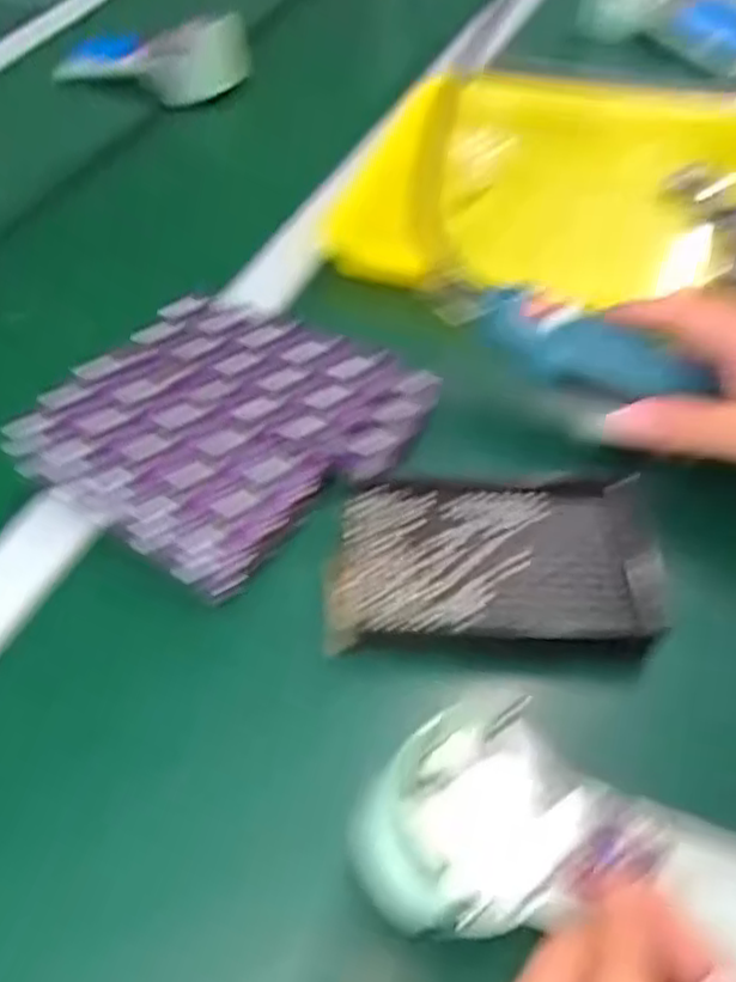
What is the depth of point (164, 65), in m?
0.705
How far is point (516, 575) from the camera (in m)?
0.371
